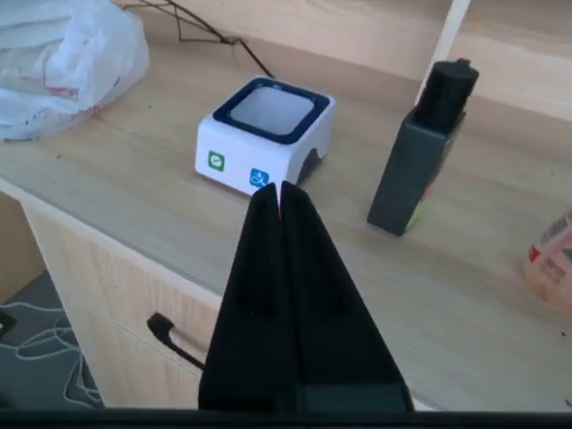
Given the point at (439, 241) and the point at (75, 91), the farther one from the lens is the point at (75, 91).
Given the point at (51, 360) and the point at (399, 51), the farther one from the lens is the point at (51, 360).
Given the point at (131, 292) and the point at (423, 384), the farther one from the lens is the point at (131, 292).
The estimated depth of the point at (422, 333) from the camera is 281 mm.
